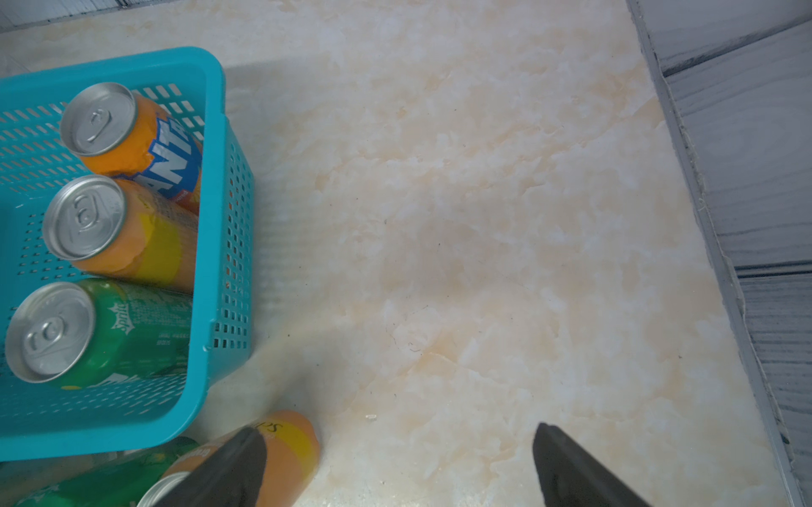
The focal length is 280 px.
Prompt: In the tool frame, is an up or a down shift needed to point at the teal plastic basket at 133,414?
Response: down

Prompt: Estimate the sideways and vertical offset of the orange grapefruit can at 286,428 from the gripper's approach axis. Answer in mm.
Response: 89 millimetres to the left; 112 millimetres down

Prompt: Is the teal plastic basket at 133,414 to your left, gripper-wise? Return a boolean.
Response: true

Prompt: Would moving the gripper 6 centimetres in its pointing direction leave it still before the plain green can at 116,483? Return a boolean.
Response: false

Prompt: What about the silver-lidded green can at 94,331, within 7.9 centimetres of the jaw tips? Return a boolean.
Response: false

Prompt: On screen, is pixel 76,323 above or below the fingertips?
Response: above

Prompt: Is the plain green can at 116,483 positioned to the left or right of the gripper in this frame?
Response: left

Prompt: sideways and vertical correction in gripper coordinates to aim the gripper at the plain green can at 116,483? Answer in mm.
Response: 185 millimetres to the left; 110 millimetres down

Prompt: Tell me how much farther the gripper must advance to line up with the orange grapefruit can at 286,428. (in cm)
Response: 8.1 centimetres

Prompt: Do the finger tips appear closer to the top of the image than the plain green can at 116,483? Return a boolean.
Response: true

